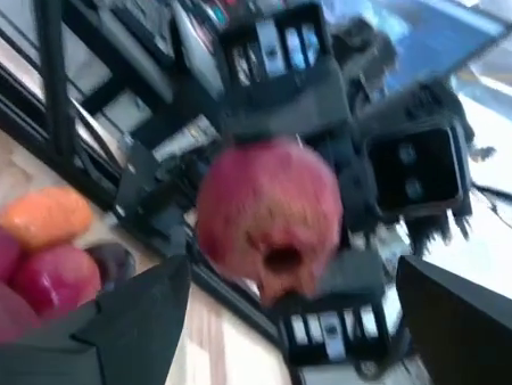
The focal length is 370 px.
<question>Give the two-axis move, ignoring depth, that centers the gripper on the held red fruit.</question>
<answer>Shift it 0.3 inches to the left and 0.7 inches up.</answer>
